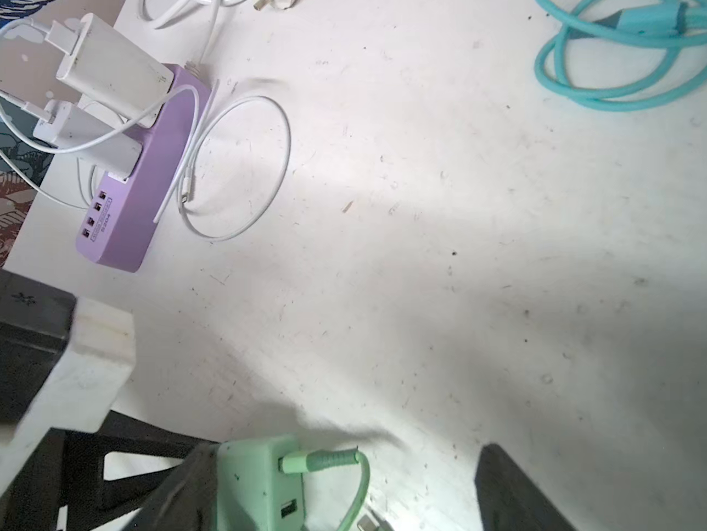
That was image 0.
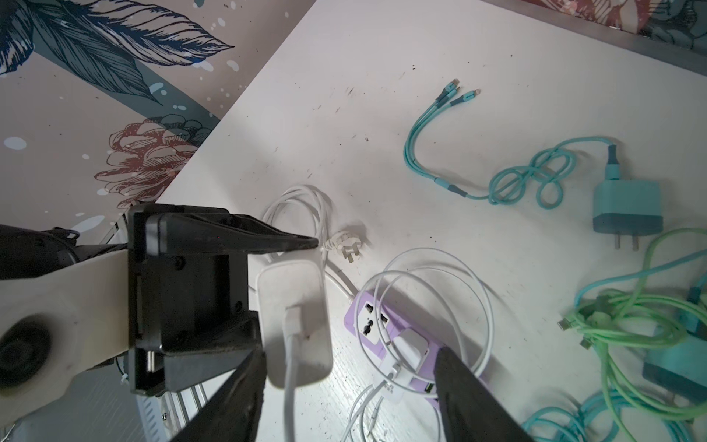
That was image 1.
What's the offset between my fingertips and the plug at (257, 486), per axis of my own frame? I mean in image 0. Head 1.6 inches left, 3.0 inches down and 1.7 inches forward.
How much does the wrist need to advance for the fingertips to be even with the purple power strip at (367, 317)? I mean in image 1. About 5.9 inches along the axis.
